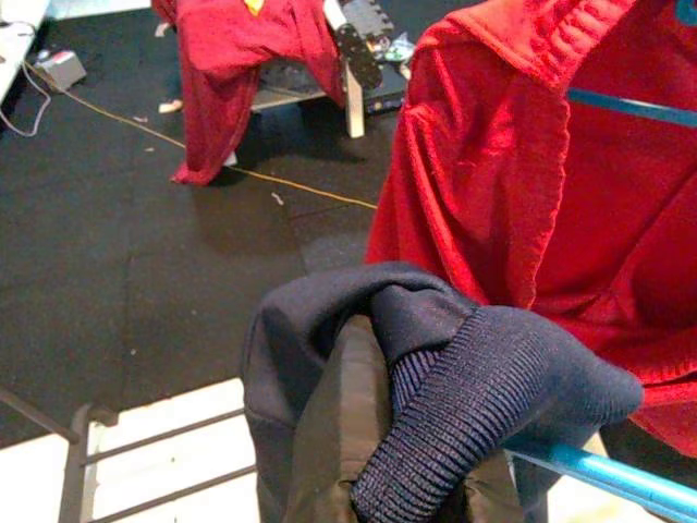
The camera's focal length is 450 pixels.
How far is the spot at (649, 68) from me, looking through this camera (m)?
It's 0.250 meters away.

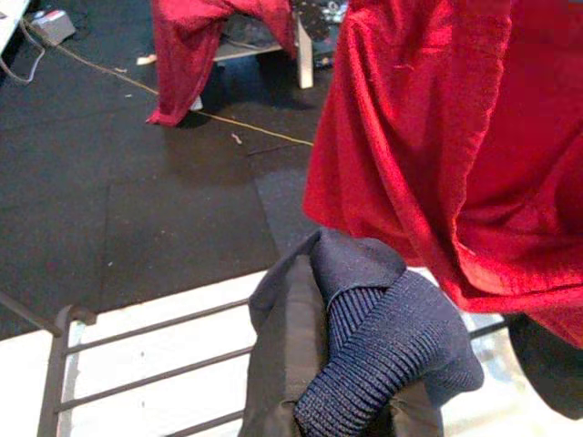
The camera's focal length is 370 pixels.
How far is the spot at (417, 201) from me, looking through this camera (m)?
It's 0.329 meters away.

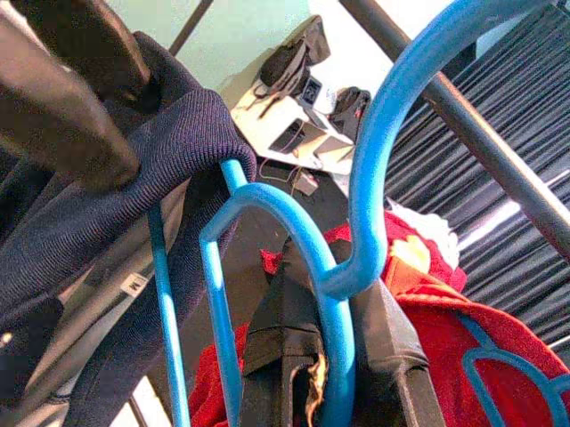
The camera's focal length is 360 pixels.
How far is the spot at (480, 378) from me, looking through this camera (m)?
It's 0.233 meters away.

